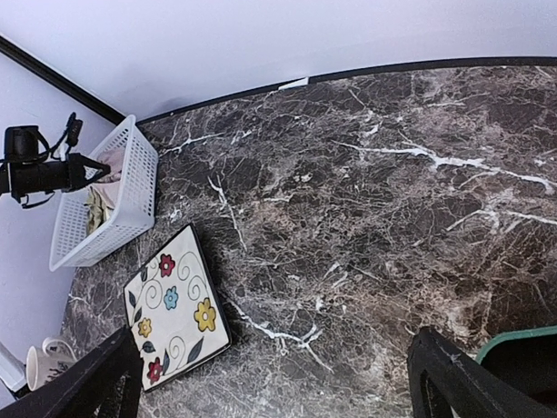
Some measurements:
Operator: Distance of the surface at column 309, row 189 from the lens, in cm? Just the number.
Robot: 39.8
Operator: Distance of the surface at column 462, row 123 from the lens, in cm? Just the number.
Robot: 31.2
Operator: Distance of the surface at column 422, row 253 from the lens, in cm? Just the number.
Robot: 29.2
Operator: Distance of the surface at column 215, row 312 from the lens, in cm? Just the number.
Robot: 38.5
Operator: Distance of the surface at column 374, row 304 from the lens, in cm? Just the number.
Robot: 30.0
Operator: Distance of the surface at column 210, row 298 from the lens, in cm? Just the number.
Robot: 39.8
